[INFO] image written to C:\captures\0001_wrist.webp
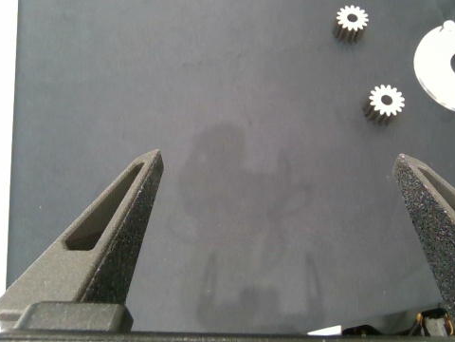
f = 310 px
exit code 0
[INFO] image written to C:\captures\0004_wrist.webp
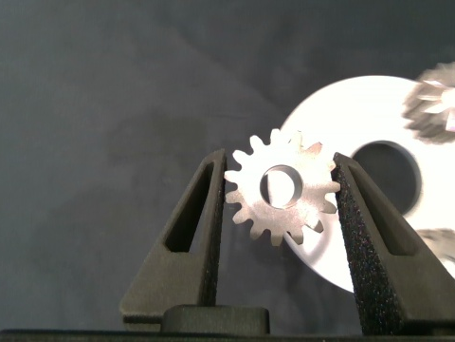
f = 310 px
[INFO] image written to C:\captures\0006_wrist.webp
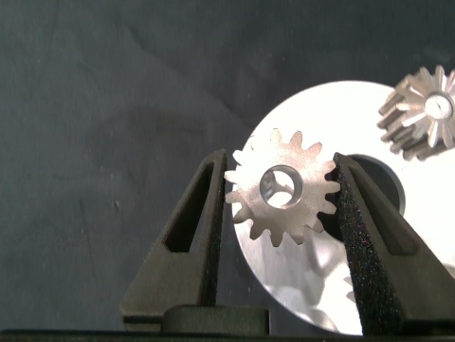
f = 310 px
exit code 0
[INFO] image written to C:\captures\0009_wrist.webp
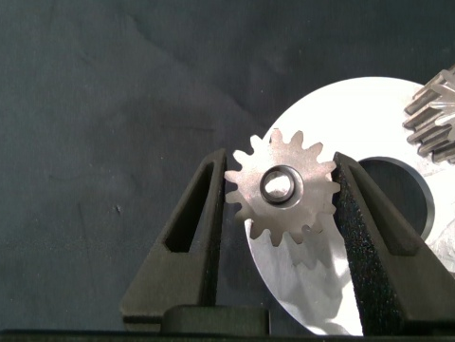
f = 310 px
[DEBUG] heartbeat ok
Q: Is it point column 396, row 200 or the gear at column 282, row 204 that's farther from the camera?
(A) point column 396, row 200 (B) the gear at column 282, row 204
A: (A)
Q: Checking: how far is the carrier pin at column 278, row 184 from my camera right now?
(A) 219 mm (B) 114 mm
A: (B)
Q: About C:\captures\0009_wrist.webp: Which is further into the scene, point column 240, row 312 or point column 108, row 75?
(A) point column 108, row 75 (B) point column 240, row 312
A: (A)
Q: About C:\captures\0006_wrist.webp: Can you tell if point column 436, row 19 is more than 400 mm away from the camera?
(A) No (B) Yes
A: (A)
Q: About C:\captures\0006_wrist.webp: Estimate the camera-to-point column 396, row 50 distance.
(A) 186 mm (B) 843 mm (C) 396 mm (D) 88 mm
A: (A)
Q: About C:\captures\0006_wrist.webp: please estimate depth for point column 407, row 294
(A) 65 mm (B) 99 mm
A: (A)
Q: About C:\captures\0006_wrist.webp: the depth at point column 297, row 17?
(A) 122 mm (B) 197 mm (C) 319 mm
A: (B)
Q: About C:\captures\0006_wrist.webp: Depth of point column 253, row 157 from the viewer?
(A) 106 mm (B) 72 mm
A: (A)
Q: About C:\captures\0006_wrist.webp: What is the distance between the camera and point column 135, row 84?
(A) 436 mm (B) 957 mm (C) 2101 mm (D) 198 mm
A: (D)
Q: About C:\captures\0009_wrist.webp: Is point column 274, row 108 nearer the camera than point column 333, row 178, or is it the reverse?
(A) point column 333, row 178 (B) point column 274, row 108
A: (A)
